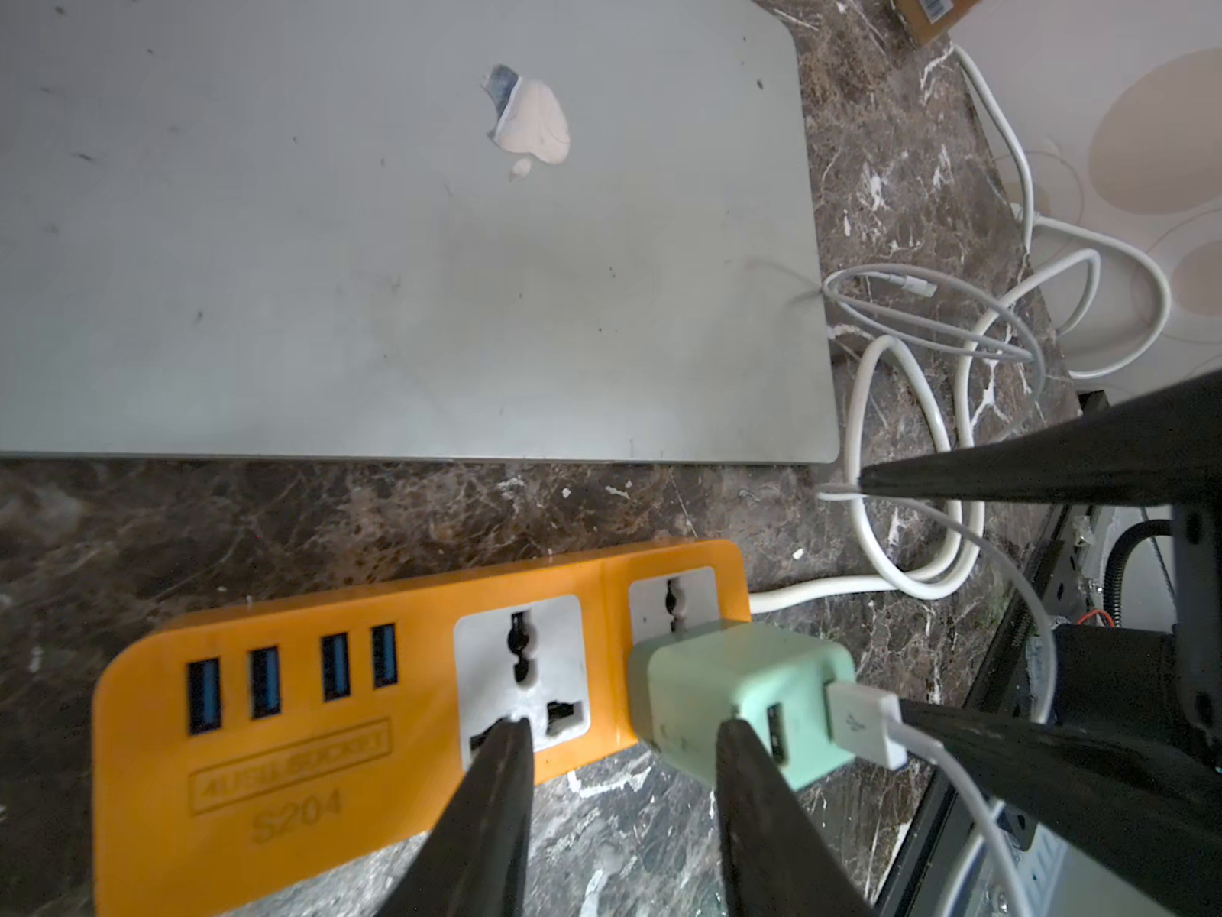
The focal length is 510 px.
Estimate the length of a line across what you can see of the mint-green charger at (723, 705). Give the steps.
Actual size ≈ 4.9 cm
Opposite edges: (631, 705), (826, 705)
Size in the image = 826 - 631 = 195 px
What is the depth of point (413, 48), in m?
0.152
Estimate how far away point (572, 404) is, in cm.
16.5
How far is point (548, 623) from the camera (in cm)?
13.3
